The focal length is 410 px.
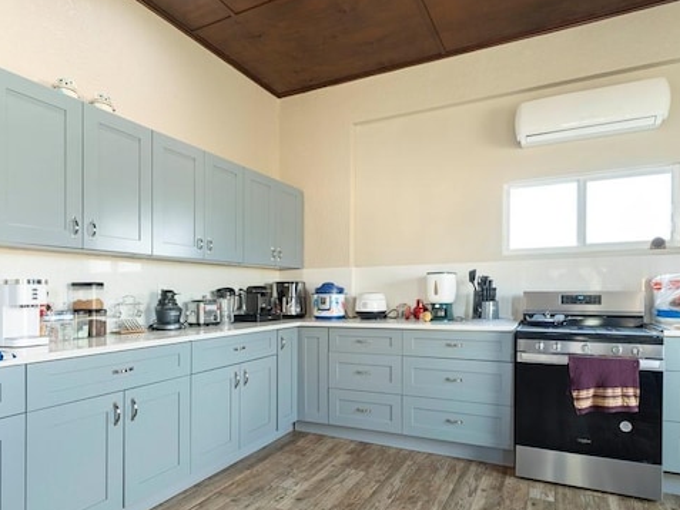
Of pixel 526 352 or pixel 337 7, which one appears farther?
pixel 337 7

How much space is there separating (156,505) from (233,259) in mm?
1633

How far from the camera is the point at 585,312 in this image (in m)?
2.74

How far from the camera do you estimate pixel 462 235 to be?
338 centimetres

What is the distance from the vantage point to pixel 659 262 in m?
2.72

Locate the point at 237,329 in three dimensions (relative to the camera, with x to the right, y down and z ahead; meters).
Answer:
(-0.66, 0.49, 2.66)

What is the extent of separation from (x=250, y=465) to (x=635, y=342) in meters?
2.39

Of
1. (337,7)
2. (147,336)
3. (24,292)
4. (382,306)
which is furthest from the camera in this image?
(382,306)

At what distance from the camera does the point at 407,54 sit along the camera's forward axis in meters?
3.45

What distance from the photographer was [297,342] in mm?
3289

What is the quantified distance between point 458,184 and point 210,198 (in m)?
1.96

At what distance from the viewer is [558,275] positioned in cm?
301

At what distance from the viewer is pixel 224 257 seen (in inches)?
122

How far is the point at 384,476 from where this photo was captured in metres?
2.46

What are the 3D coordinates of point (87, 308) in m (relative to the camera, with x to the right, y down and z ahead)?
(-1.39, 0.30, 2.32)

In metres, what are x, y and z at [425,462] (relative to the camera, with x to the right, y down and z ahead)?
(0.56, 1.37, 2.67)

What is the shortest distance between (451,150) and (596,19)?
1.30 meters

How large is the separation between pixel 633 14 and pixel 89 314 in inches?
157

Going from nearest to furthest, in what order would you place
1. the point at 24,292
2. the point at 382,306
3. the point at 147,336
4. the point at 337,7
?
the point at 24,292 → the point at 147,336 → the point at 337,7 → the point at 382,306

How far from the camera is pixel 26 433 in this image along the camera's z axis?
1.58m

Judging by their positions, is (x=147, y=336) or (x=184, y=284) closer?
(x=147, y=336)

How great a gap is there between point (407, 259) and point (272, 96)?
2116mm
